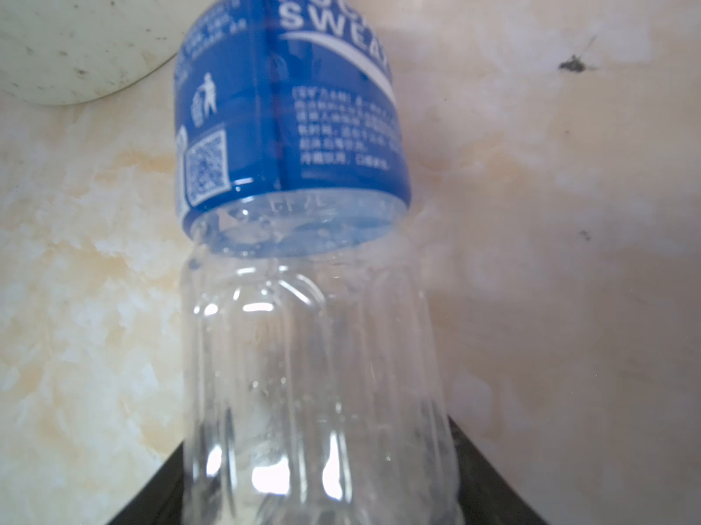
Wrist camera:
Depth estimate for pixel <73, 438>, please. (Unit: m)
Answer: 0.122
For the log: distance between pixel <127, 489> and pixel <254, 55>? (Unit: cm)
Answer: 15.6
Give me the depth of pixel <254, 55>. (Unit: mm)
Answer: 57
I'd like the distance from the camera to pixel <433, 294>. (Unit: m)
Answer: 0.109
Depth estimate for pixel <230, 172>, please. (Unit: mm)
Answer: 54
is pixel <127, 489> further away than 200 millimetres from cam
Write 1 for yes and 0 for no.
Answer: 0
